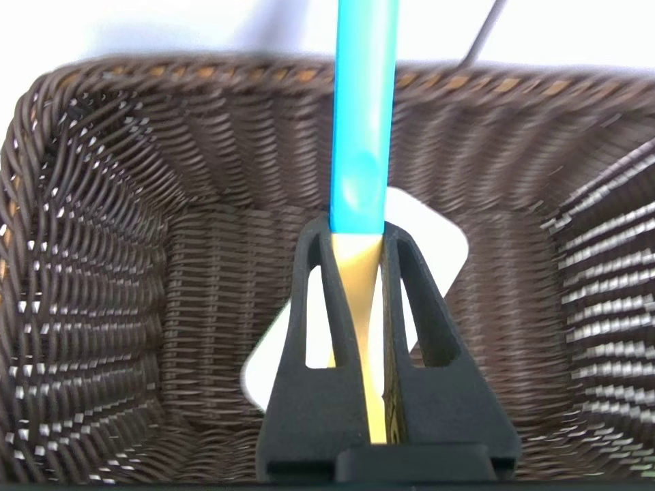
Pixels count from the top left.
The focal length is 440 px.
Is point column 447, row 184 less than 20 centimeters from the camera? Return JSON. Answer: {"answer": false}
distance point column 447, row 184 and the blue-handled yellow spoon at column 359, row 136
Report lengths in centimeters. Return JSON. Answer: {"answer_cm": 15.6}
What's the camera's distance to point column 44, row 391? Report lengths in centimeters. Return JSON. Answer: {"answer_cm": 17.1}
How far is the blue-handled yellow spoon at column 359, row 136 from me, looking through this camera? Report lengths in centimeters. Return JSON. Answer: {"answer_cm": 11.2}
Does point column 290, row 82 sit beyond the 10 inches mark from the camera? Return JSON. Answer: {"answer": false}
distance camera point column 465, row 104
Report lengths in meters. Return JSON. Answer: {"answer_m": 0.191}
